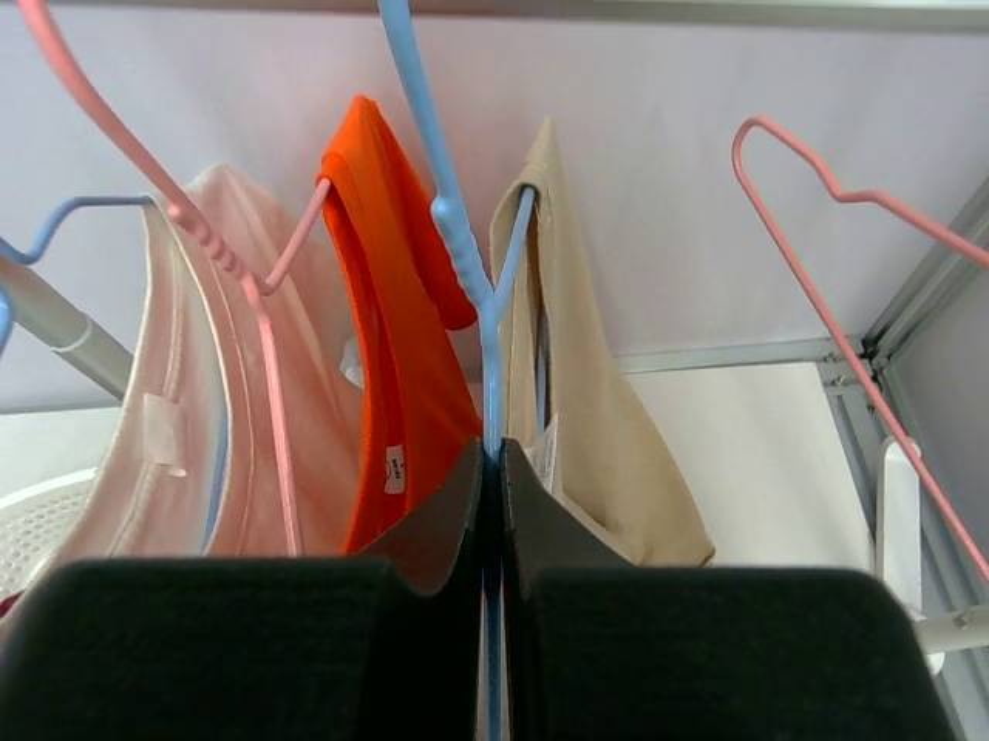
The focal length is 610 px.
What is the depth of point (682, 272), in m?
0.558
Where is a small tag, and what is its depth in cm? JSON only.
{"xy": [163, 417], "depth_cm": 24.3}
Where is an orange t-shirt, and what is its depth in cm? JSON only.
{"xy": [407, 297], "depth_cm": 30.4}
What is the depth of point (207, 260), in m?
0.292
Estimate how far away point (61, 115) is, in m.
0.390
